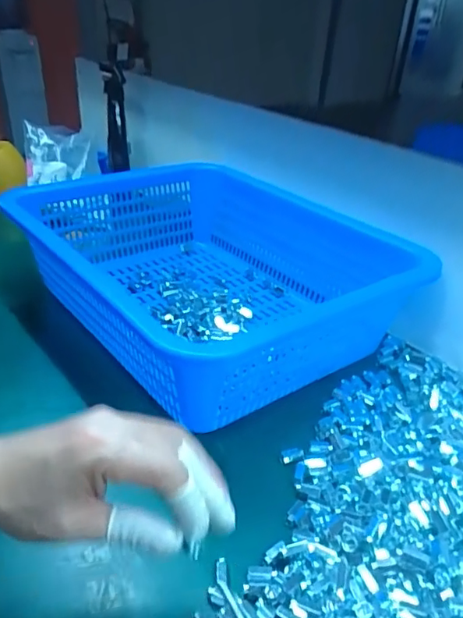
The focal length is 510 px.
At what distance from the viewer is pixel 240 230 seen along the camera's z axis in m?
0.87

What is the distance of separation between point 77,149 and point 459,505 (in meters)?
0.85

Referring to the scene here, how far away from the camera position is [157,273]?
2.529ft

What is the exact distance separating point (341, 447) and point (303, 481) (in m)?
0.06

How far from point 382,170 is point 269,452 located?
1.534 ft

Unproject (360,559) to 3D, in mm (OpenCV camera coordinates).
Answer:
(93, 180, 364)

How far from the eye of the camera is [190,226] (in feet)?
2.84

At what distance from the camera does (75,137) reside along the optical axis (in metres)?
0.94

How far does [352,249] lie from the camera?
695 millimetres

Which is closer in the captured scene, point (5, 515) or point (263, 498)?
point (5, 515)

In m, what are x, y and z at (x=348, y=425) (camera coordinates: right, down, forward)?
(0.116, 0.116, 0.510)

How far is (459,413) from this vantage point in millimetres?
526

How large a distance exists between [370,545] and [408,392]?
0.748 feet

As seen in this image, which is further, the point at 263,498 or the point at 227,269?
the point at 227,269

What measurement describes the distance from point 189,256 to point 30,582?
549mm

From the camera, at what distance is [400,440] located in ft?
1.59

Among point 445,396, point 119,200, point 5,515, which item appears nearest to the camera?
point 5,515

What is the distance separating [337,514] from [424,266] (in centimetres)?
28.2

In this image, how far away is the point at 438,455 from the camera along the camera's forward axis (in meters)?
0.45

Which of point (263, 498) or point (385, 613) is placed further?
point (263, 498)

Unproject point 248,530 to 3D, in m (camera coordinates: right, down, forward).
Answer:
(0.013, 0.177, 0.402)

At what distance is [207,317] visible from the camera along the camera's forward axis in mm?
666

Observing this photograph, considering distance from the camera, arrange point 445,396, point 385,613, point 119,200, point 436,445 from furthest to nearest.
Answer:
point 119,200
point 445,396
point 436,445
point 385,613
